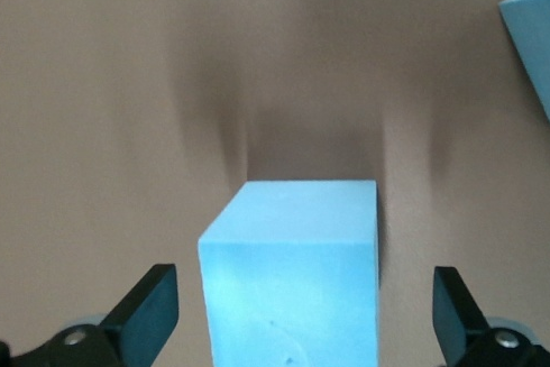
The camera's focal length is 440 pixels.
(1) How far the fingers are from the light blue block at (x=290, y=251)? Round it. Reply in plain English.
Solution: Straight-line range from the fingertips to the light blue block at (x=290, y=251): 0.03 meters.
